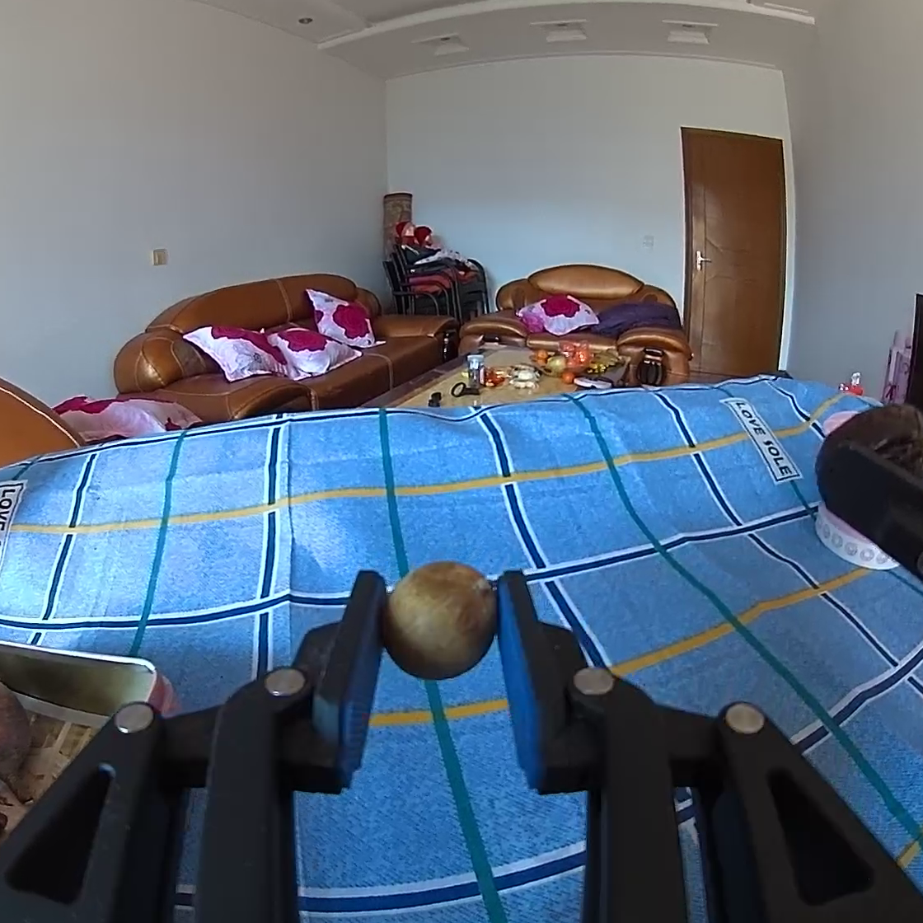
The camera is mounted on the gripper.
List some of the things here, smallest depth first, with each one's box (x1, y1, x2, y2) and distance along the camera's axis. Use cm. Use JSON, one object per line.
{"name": "pink and white pillow", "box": [54, 396, 201, 443], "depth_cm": 112.5}
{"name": "coffee table", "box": [367, 344, 729, 408], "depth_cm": 181.9}
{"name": "brown leather sofa", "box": [114, 274, 457, 423], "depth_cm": 203.2}
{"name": "pink and white pillow", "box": [184, 326, 289, 382], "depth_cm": 206.5}
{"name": "pink and white pillow", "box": [266, 326, 362, 381], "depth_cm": 239.4}
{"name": "brown leather sofa", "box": [460, 265, 691, 385], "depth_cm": 291.9}
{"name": "pink and white pillow", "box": [307, 289, 378, 349], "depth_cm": 297.1}
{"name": "brown wooden door", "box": [682, 129, 785, 376], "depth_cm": 312.9}
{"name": "pink and white pillow", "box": [517, 295, 599, 335], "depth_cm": 321.6}

